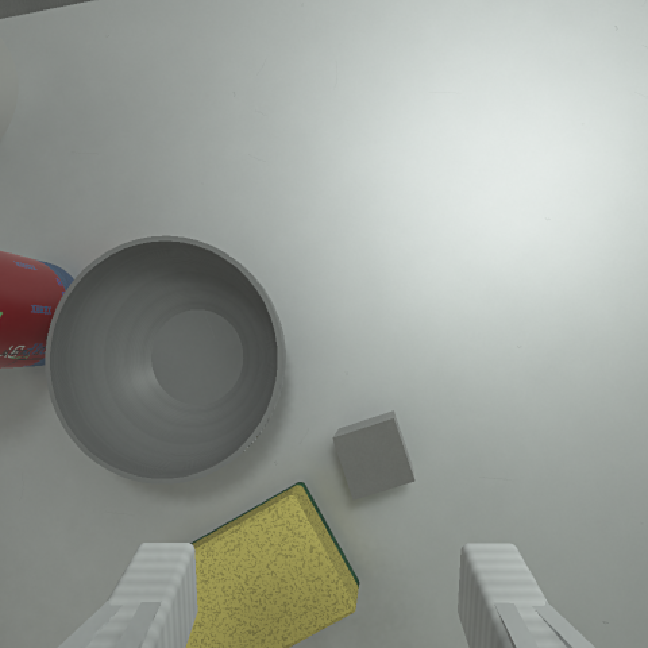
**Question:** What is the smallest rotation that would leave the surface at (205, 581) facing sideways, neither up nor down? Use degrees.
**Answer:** 90 deg

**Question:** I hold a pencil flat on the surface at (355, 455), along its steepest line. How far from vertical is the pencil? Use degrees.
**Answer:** 90 deg

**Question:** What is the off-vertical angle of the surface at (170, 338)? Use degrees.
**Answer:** 90 deg

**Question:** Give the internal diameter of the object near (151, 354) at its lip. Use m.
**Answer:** 0.103 metres

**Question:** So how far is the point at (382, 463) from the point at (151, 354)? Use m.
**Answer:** 0.131 metres

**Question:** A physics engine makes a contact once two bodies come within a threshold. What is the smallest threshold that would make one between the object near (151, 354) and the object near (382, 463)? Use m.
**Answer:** 0.029 metres

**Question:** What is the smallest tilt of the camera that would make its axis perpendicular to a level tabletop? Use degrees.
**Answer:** 8 deg

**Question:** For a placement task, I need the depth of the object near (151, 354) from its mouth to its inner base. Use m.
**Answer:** 0.044 metres

